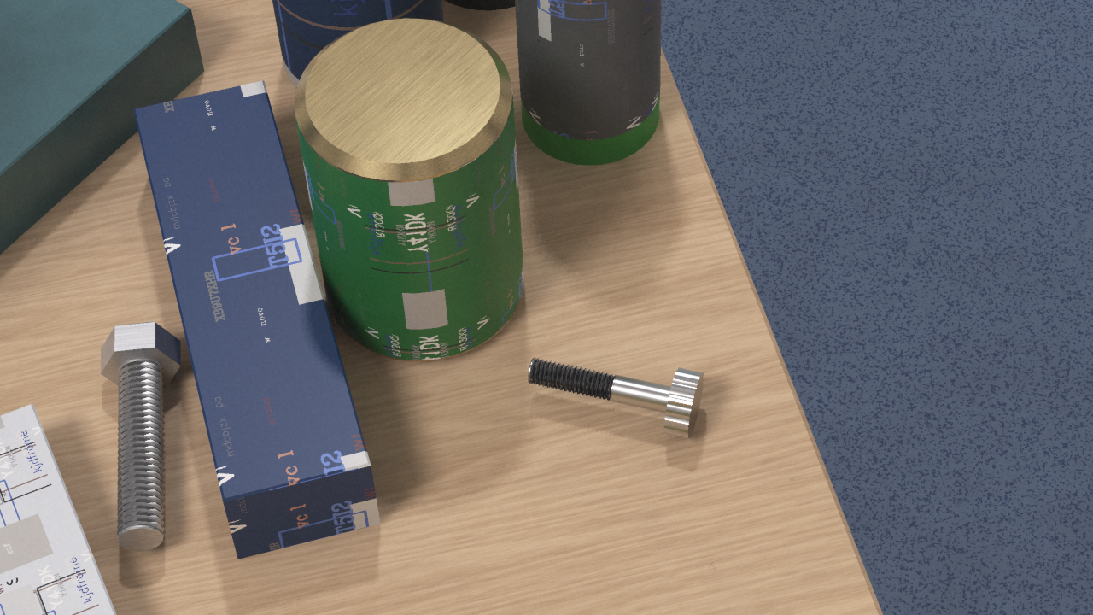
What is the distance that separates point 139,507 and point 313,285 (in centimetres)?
10.0

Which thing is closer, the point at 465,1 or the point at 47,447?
the point at 47,447

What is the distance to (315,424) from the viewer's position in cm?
79.5

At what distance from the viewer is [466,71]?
79.4 cm

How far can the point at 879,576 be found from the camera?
1674 millimetres

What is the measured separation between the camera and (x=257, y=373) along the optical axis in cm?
80.9

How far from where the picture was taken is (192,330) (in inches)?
32.32

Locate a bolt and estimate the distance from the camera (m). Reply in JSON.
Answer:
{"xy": [140, 425], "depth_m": 0.821}

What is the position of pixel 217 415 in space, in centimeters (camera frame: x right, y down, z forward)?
(-11.2, 3.7, 79.9)

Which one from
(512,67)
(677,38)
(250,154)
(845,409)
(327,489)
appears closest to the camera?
(327,489)

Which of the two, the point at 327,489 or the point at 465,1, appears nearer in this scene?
the point at 327,489

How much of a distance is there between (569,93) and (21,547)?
0.862ft

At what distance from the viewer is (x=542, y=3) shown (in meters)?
0.849

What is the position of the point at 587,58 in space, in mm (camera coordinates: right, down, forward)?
(15, -92, 863)

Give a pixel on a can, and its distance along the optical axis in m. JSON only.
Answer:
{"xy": [413, 186], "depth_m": 0.774}

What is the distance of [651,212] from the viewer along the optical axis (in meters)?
0.897

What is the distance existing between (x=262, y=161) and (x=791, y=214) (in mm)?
1054

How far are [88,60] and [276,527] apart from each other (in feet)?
0.709

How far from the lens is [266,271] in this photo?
836 millimetres
